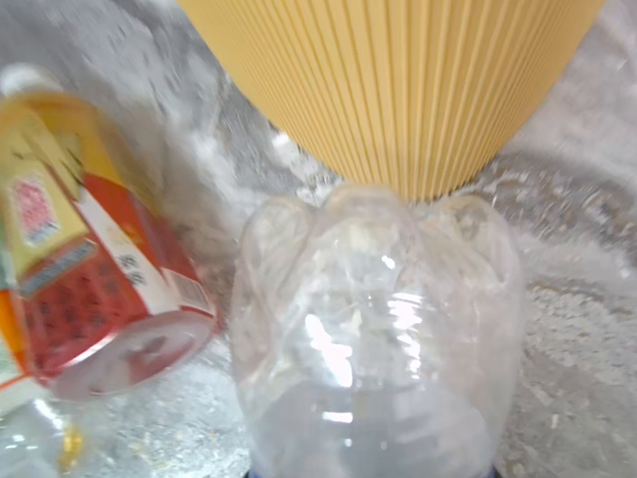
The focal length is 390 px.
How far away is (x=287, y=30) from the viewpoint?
12.5cm

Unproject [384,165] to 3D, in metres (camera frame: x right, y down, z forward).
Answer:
(0.031, -0.032, 0.180)

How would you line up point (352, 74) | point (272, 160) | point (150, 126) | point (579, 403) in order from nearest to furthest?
1. point (352, 74)
2. point (579, 403)
3. point (272, 160)
4. point (150, 126)

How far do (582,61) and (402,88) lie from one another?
0.574 feet

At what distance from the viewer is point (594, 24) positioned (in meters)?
0.229

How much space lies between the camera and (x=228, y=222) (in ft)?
0.803

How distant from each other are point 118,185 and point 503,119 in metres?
0.187

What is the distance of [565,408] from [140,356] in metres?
0.203

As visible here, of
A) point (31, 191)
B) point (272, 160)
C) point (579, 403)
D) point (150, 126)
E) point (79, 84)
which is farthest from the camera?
point (79, 84)

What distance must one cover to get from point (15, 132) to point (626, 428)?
32.0 centimetres

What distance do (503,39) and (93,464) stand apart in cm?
26.3

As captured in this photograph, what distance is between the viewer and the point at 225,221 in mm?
246

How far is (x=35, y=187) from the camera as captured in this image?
0.196 metres

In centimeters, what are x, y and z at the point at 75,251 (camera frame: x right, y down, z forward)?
(-10.1, 0.6, 18.0)

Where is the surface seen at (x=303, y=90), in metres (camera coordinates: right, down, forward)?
(-0.005, -0.054, 0.157)

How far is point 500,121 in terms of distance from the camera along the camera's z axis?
0.170 meters

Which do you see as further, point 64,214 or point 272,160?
point 272,160

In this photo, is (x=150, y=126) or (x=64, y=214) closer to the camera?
(x=64, y=214)

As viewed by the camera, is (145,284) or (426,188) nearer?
(145,284)

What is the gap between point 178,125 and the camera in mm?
275

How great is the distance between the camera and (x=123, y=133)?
0.926ft

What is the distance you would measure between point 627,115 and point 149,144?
29.6cm

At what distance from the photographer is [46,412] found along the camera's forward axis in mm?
195
